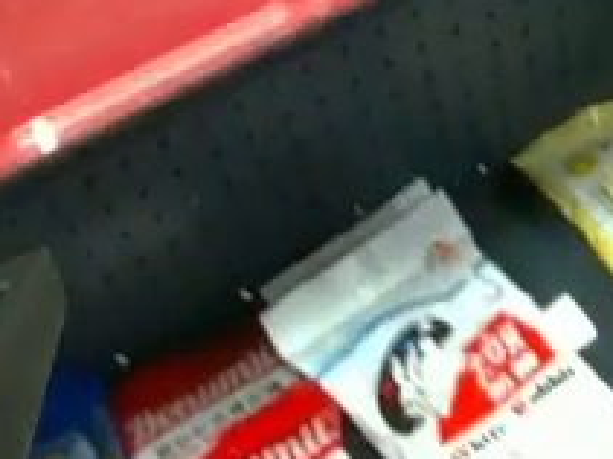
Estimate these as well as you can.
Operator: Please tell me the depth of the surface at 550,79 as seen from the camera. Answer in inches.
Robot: 25.7 in
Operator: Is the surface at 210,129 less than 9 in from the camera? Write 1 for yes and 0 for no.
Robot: 0
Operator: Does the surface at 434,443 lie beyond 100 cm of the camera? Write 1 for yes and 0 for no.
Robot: 0
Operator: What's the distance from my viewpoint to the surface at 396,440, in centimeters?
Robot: 50.6 cm
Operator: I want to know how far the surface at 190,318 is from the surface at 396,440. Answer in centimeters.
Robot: 19.4 cm
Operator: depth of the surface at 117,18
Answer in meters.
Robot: 0.185 m
